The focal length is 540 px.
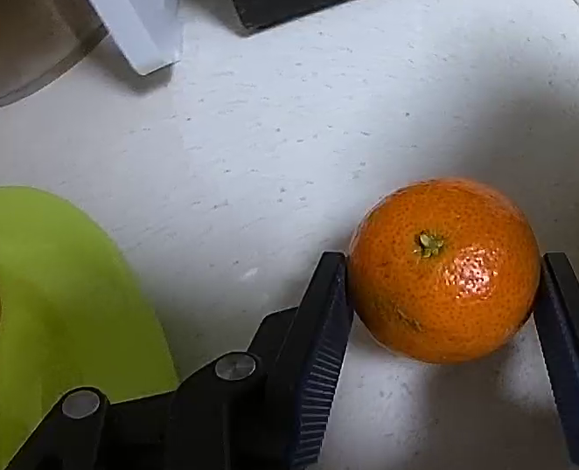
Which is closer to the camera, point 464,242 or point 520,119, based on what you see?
point 464,242

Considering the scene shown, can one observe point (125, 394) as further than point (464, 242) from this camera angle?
Yes

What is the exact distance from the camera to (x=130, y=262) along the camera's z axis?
7.43 inches

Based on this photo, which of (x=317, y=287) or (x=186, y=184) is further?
(x=186, y=184)

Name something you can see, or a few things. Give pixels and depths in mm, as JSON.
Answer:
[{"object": "white counter", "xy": [537, 27], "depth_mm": 179}, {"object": "lime-green plate", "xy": [47, 263], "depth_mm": 182}, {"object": "orange", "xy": [445, 272], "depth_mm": 99}]

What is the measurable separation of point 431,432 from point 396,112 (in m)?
0.108

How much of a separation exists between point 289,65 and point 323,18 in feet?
0.095

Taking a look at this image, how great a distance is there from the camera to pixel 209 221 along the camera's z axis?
0.609 ft

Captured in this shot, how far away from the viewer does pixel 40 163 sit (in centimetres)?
23.4

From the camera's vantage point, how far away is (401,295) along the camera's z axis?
10.2cm

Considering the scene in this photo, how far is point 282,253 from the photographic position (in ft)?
0.560

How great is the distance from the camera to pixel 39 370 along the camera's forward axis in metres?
0.174

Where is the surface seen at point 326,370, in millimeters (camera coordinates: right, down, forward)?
(6, 25, 98)

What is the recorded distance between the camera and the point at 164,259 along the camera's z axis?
7.28 inches

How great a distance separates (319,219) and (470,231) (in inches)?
2.99

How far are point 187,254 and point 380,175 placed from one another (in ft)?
0.231

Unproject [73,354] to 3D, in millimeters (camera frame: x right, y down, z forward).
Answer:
(-74, 42, 169)

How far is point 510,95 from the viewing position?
0.169 meters
